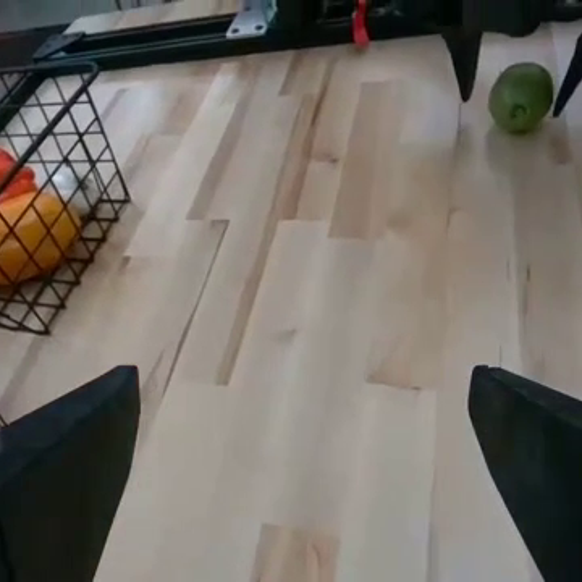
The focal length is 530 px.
Input: If y increases upward from the bottom of the image, is the y of the round green fruit at (x=522, y=89) minus the y of the tomato at (x=26, y=233) negative or positive?
A: positive
B: negative
Output: A
Input: After a top-bottom mirror of this image, would the round green fruit at (x=522, y=89) sit in the right or left half?
A: left
B: right
Output: B
Input: With the photo rotated by two full turns, is the tomato at (x=26, y=233) to the left or right of the round green fruit at (x=522, y=89)?
A: right
B: left
Output: B
Input: Someone sees this photo directly on a screen. Which half, right or left, should they look at to find the tomato at (x=26, y=233)?
A: right
B: left
Output: B
